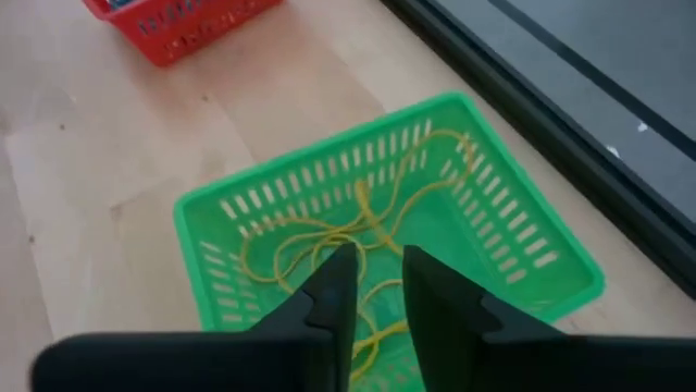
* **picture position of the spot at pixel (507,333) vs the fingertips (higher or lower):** Lower.
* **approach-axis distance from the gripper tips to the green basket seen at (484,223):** 3.1 inches.
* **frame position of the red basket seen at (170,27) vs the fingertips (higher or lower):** Higher.
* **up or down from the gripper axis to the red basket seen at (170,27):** Up.
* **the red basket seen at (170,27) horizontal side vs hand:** Left.
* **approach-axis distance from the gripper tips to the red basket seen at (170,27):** 7.0 inches.
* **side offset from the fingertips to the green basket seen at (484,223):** Right: 2.4 inches.
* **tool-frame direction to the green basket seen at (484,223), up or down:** Down.
